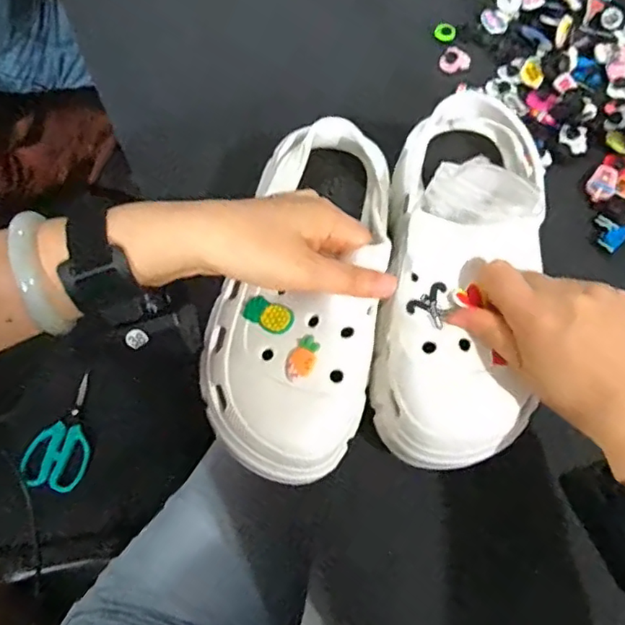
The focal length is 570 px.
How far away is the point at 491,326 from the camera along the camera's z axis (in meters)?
0.334

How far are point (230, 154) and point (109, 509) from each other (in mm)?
492

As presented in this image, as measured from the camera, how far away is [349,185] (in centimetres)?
41.8

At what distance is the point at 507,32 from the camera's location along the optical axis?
52.8cm

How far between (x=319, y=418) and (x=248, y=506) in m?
0.266

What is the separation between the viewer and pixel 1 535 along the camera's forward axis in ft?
2.356

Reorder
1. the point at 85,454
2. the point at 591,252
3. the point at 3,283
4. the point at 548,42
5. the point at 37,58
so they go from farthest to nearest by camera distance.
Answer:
1. the point at 37,58
2. the point at 85,454
3. the point at 548,42
4. the point at 591,252
5. the point at 3,283

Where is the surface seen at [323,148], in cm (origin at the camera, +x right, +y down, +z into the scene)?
(0.8, -11.7, 41.0)

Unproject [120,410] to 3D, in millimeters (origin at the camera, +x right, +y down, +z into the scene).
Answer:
(-261, 133, 779)

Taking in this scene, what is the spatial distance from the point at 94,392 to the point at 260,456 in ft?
1.688

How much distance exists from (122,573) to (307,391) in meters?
0.354

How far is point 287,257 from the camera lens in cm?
31.8

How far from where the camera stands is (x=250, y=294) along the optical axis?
0.375 meters

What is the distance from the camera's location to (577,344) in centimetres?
30.7

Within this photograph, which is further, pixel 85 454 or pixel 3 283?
pixel 85 454

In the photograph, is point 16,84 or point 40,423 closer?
point 40,423

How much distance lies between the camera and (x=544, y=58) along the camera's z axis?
1.683 feet

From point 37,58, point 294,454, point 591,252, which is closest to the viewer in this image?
point 294,454

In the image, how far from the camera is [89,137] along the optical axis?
35.47 inches

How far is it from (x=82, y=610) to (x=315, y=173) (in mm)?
464

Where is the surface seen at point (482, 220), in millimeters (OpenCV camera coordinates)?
(102, -55, 343)

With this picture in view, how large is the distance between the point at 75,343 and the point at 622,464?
699 millimetres

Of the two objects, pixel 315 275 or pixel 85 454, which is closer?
pixel 315 275
